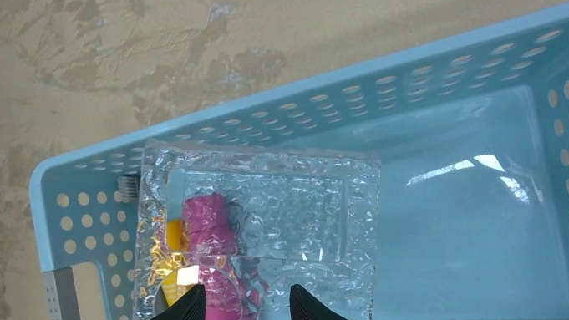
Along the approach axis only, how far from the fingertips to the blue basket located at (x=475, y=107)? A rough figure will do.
around 10 centimeters
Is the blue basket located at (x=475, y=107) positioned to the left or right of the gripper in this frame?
right
